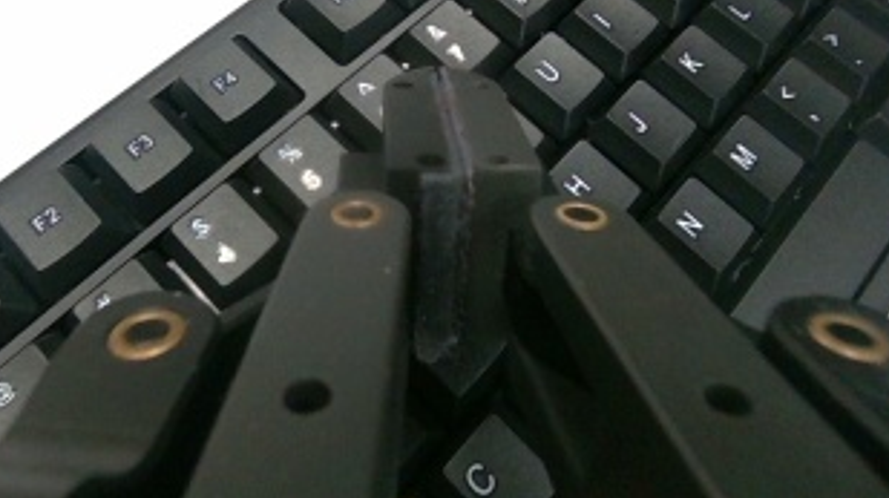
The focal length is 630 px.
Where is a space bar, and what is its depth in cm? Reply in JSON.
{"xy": [824, 260], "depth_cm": 10.9}
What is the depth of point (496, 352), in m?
0.09
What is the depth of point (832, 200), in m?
0.11
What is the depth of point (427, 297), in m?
0.09
